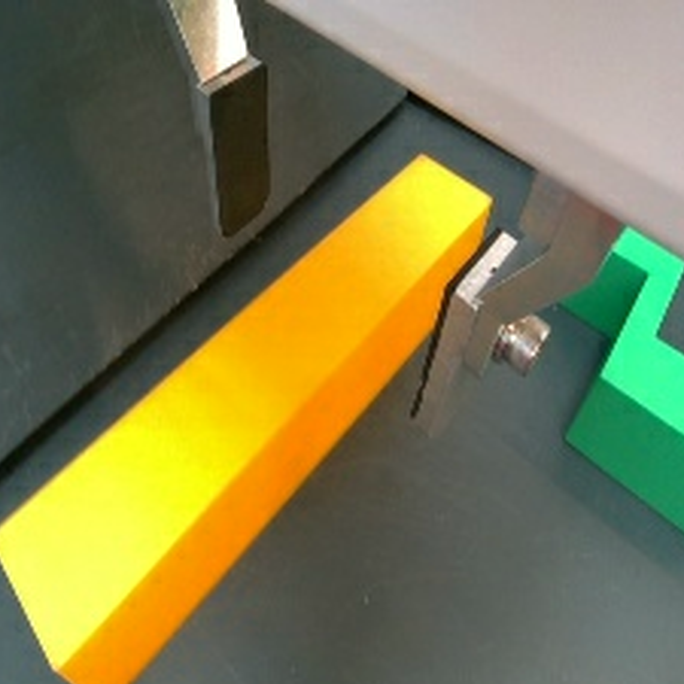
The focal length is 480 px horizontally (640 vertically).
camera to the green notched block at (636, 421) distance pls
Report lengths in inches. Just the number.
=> 6.3
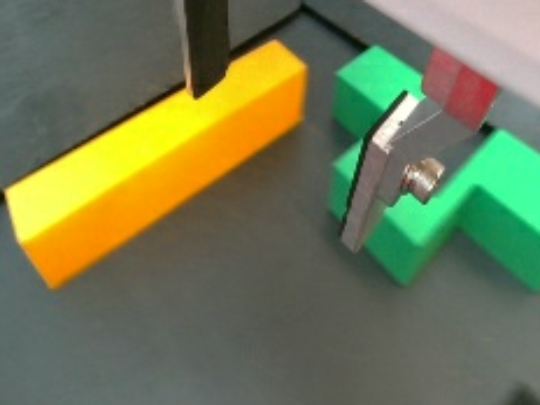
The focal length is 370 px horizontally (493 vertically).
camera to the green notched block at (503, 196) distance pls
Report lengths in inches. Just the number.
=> 8.0
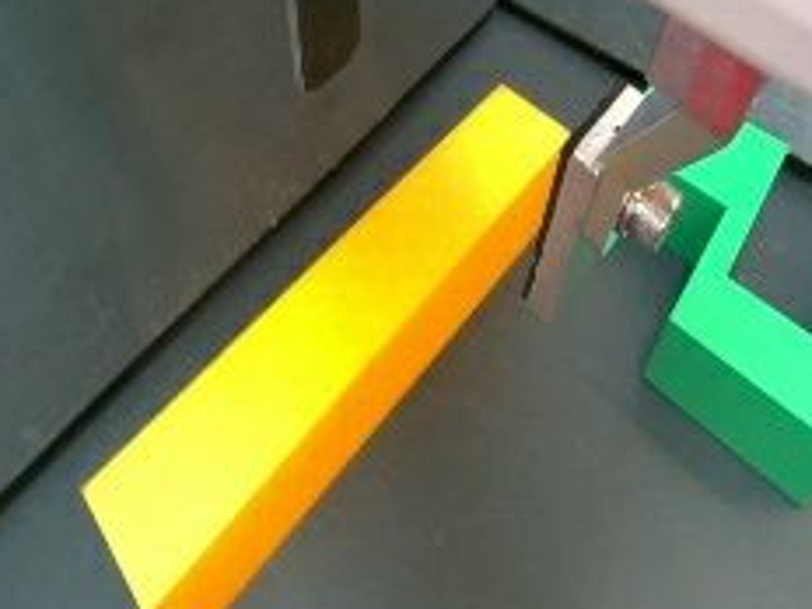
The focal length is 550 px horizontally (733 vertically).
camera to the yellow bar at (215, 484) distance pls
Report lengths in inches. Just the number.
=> 6.2
